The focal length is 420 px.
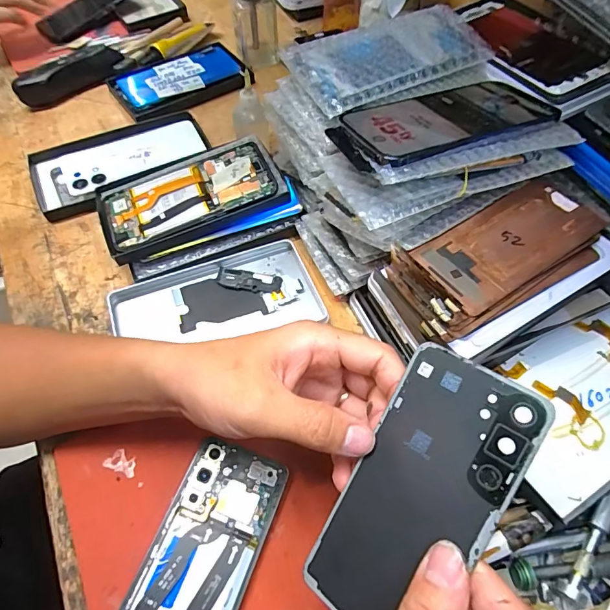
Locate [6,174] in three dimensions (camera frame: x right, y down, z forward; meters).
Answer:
(-0.335, -0.146, 0.469)

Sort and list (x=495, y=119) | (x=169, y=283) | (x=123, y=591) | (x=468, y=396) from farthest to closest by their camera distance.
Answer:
(x=169, y=283)
(x=495, y=119)
(x=123, y=591)
(x=468, y=396)

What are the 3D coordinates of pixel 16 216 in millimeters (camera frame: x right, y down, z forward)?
(-302, -92, 437)

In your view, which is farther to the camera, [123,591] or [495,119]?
[495,119]

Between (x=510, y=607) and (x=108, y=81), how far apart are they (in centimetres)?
64.6

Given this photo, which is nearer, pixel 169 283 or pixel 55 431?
pixel 55 431

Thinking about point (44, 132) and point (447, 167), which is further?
point (44, 132)

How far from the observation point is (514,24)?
15.75 inches

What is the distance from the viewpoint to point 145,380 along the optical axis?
0.811 ft

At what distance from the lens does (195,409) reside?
0.730ft

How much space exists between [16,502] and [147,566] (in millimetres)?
223

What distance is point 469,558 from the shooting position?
0.187m

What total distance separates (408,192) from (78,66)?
48.2 cm

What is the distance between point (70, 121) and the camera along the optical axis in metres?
0.523

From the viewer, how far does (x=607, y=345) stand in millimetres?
324

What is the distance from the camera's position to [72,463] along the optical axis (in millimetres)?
313

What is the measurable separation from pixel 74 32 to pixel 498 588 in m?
0.764

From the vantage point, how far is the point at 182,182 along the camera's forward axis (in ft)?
1.308

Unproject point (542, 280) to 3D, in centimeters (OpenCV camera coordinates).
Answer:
(17.2, -1.8, 30.3)

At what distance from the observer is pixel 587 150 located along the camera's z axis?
0.321 metres

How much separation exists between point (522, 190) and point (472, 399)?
8.78 inches

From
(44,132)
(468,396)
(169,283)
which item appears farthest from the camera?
(44,132)

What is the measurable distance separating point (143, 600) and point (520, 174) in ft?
1.282
